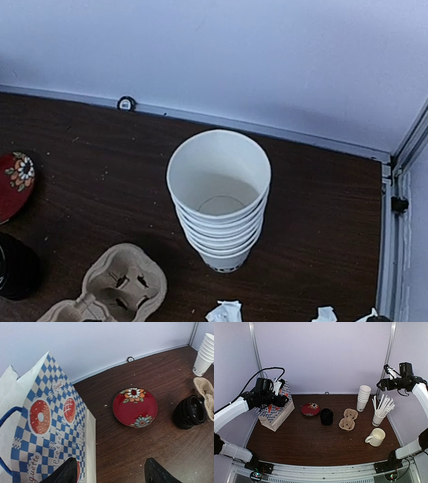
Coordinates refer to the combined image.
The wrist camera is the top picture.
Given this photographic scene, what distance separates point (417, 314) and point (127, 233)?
451 millimetres

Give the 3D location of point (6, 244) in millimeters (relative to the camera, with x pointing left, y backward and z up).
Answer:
(280, -362, -109)

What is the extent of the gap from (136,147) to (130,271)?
0.740 feet

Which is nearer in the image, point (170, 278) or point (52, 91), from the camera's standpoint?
point (170, 278)

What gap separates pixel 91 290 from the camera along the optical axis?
1.274 feet

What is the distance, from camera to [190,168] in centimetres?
31.5

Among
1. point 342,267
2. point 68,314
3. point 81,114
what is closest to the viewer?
point 68,314

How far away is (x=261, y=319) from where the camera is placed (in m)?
0.39

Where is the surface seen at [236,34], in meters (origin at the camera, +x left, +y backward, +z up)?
(-0.032, -0.457, 0.190)

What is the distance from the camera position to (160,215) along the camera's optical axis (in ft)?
1.60

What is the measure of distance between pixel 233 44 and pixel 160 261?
341mm

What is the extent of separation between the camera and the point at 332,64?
44.7 cm

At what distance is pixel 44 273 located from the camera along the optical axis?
434 mm

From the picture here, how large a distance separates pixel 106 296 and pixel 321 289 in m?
0.30

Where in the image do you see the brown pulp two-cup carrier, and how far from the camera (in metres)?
(103, 300), 0.385 metres

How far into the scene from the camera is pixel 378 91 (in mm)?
455

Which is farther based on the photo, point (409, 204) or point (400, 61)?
point (409, 204)

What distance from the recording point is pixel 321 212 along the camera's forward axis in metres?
0.48
